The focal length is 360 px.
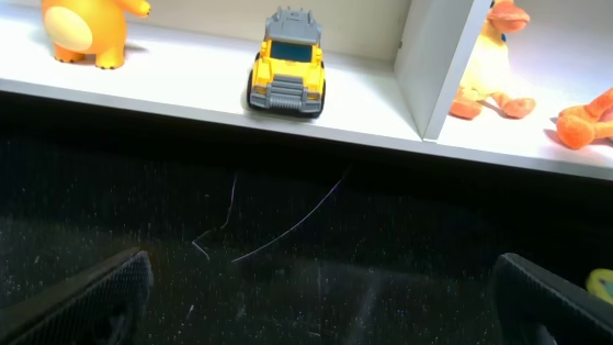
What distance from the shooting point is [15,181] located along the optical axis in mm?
319

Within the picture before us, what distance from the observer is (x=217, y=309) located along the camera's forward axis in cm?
24.9

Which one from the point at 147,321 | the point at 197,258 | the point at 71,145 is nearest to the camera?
the point at 147,321

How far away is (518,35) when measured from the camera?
38.8 centimetres

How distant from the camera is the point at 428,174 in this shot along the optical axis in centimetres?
43.4

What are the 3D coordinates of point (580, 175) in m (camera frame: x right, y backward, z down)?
(0.234, -0.306, 0.002)

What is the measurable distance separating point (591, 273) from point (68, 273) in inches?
17.01

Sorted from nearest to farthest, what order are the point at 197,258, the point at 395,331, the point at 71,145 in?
the point at 395,331
the point at 197,258
the point at 71,145

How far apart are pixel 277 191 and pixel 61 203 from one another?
0.639ft

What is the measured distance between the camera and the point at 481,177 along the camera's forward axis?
0.45 m

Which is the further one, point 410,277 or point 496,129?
point 496,129

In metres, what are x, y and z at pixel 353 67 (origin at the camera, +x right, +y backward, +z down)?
(0.055, -0.415, -0.123)

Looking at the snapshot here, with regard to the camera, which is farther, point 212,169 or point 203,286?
point 212,169

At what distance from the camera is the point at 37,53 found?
33.0 centimetres

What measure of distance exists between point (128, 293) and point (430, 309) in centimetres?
24.6

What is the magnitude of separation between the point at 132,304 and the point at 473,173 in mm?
442

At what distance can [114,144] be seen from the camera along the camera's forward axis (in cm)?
38.7

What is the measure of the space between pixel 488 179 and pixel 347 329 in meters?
0.30

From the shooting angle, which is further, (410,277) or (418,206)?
(418,206)

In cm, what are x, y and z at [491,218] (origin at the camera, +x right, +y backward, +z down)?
(19.9, -38.4, 4.9)

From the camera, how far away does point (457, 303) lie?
0.28m

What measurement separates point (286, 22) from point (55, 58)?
226mm

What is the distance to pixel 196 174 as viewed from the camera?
0.37 m
